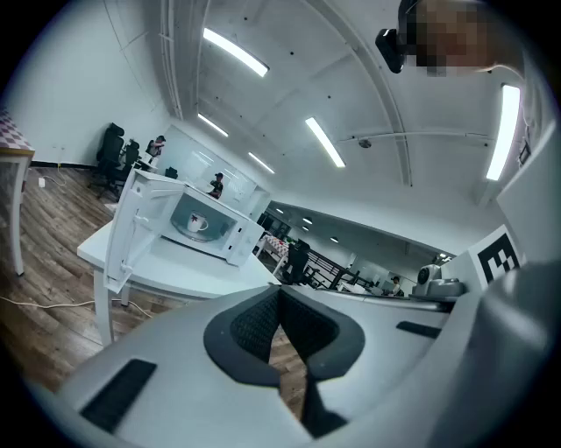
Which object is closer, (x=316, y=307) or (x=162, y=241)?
(x=316, y=307)

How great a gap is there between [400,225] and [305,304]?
320.8cm

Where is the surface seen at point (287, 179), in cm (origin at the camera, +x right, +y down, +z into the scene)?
(31.7, -190.2, 576.8)

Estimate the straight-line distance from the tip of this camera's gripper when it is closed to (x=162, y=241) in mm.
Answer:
574

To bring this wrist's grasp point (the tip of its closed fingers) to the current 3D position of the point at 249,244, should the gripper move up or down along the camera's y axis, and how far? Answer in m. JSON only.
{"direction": "down", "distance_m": 0.063}

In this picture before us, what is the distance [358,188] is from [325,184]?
3.692 ft

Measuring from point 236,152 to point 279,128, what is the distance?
2.358 meters

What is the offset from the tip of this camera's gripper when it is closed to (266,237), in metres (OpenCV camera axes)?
(-0.384, 0.366, 3.422)

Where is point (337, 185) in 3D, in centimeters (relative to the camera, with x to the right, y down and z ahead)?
(170.9, -111.4, 371.2)

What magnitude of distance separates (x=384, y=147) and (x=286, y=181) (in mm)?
4098

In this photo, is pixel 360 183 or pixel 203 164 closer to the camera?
pixel 360 183

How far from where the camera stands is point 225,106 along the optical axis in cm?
342.6

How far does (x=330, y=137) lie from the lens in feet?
6.613

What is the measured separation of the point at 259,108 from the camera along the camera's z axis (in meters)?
3.072

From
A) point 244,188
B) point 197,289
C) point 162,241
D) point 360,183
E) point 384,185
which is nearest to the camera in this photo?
point 197,289

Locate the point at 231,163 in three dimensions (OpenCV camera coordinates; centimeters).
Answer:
(-199.8, -245.7, 506.4)

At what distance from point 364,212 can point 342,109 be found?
7.609 feet

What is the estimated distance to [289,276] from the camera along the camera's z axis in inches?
94.28

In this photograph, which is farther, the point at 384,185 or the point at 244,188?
the point at 244,188

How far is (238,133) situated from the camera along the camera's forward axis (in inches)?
184.53

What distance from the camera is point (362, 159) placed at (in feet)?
9.351

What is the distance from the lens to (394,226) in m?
2.241

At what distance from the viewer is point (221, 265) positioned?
1.927ft

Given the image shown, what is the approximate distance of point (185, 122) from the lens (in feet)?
12.151

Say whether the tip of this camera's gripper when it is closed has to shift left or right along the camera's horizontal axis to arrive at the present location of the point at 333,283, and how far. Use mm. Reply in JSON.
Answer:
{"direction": "right", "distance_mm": 1247}

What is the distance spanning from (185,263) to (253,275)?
0.379m

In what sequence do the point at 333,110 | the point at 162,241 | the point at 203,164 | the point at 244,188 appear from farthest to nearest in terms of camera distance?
the point at 244,188 > the point at 203,164 > the point at 333,110 > the point at 162,241
